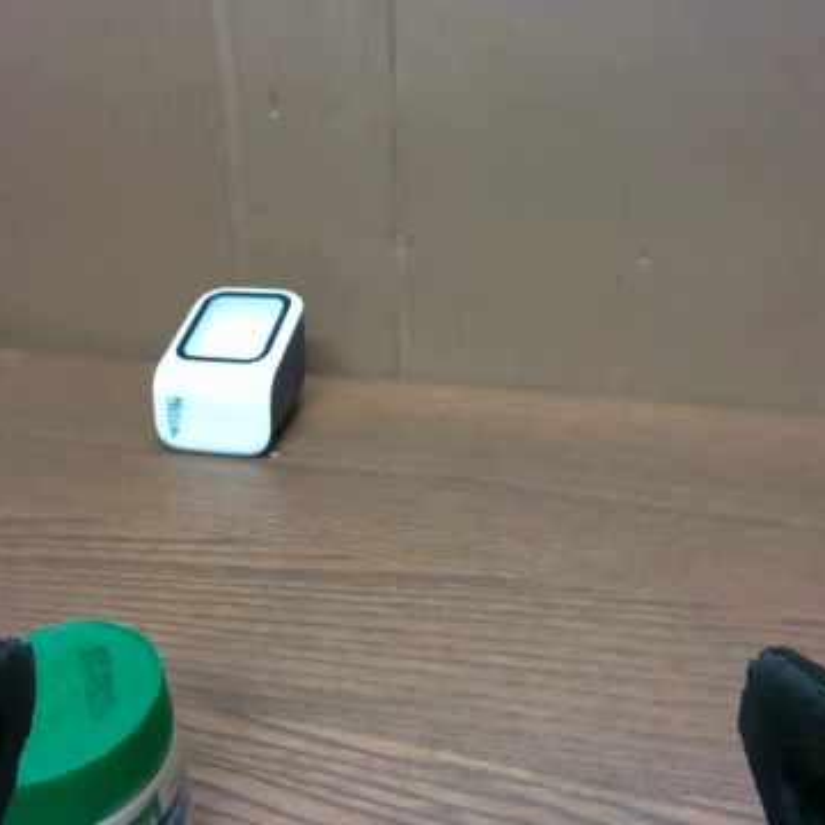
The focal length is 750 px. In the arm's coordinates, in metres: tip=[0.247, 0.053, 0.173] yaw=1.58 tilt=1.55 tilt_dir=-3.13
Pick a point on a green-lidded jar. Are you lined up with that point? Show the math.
Green-lidded jar: pixel (104, 768)
Spot straight below the gripper: below the picture
Gap right in the picture ≈ -0.083 m
Gap up in the picture ≈ 0.073 m
Picture right, in the arm's axes = (cos(yaw), sin(yaw)) = (cos(1.58), sin(1.58)) = (-0.009, 1.000)
Picture up, in the arm's axes = (-sin(yaw), cos(yaw)) = (-1.000, -0.009)
Move = gap right × picture right + gap up × picture up = -0.083 × (-0.009, 1.000) + 0.073 × (-1.000, -0.009) = (-0.072, -0.084) m
Target = tip + move = (0.247, 0.053) + (-0.072, -0.084) = (0.175, -0.031) m
Distance to move = √((-0.072)² + (-0.084)²) = 0.111 m
Lined up (within 0.02 m)? 0.111 ≥ 0.02, so no
